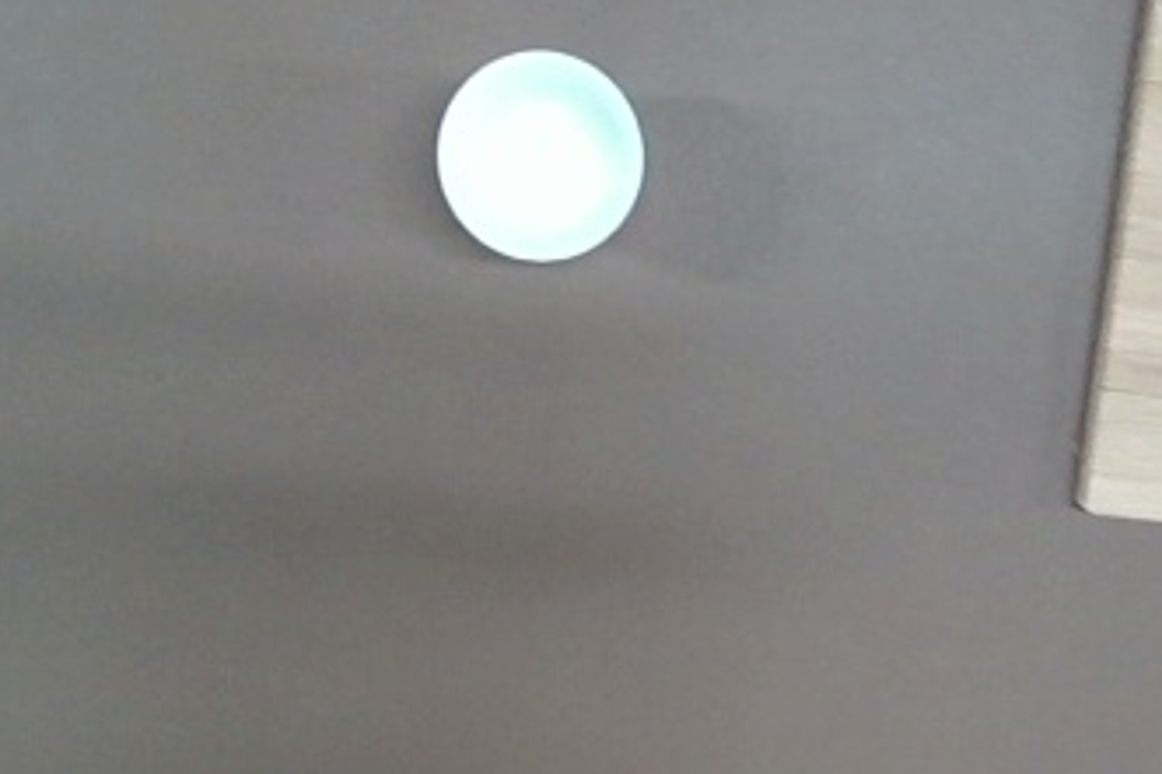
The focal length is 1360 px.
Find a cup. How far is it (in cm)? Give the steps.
Location: (540, 155)
Opposite edges: (539, 50), (539, 264)
Size in pixels = 264 - 50 = 214 px
Real size ≈ 8.2 cm
Depth = focal length * real size / size in pixels = 1360 * 8.2 / 214 = 52.1 cm
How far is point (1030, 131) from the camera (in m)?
0.581
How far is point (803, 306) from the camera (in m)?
0.590
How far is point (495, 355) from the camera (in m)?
0.592
